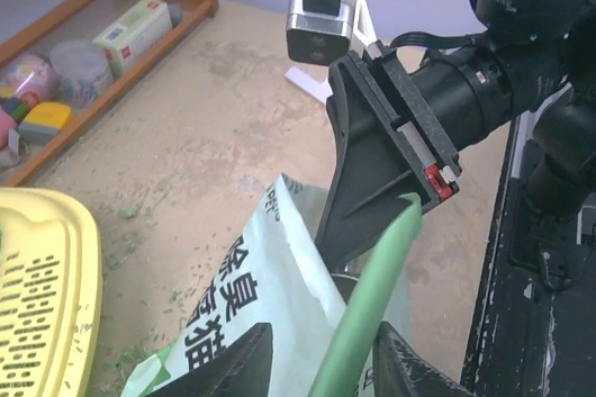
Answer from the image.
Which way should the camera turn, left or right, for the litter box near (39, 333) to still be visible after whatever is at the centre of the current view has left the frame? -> left
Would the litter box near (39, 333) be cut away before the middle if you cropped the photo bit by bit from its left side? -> yes
